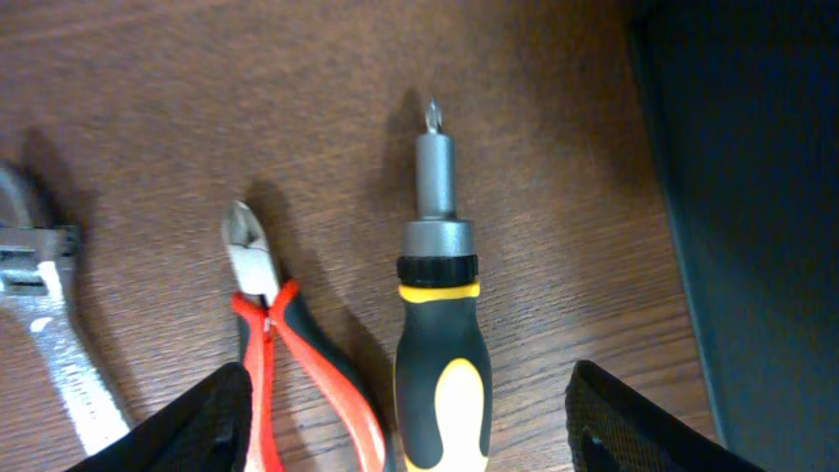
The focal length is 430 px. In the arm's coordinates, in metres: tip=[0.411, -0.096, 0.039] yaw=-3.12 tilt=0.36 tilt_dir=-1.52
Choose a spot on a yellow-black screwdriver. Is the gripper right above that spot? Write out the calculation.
Yellow-black screwdriver: at (441, 371)
Going straight down, the gripper lands at: (418, 347)
Error right in the picture ~ 0.007 m
Error up in the picture ~ -0.006 m
Picture right, in the arm's axes = (cos(yaw), sin(yaw)) = (cos(-3.12), sin(-3.12)) = (-1.000, -0.022)
Picture up, in the arm's axes = (-sin(yaw), cos(yaw)) = (0.022, -1.000)
Move = error right * picture right + error up * picture up = 0.007 * (-1.000, -0.022) + (-0.006) * (0.022, -1.000) = (-0.007, 0.006) m
Target = tip + move = (0.411, -0.096) + (-0.007, 0.006) = (0.404, -0.090) m
Distance to move = sqrt((-0.007)**2 + 0.006**2) = 0.009 m
Lined up (within 0.02 m)? 0.009 < 0.02, so yes
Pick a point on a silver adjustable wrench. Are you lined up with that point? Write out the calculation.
Silver adjustable wrench: at (39, 244)
Going straight down, the gripper lands at: (418, 347)
Error right in the picture ~ -0.115 m
Error up in the picture ~ 0.026 m
Picture right, in the arm's axes = (cos(yaw), sin(yaw)) = (cos(-3.12), sin(-3.12)) = (-1.000, -0.022)
Picture up, in the arm's axes = (-sin(yaw), cos(yaw)) = (0.022, -1.000)
Move = error right * picture right + error up * picture up = -0.115 * (-1.000, -0.022) + 0.026 * (0.022, -1.000) = (0.116, -0.023) m
Target = tip + move = (0.411, -0.096) + (0.116, -0.023) = (0.527, -0.119) m
Distance to move = sqrt(0.116**2 + (-0.023)**2) = 0.118 m
Lined up (within 0.02 m)? 0.118 >= 0.02, so no
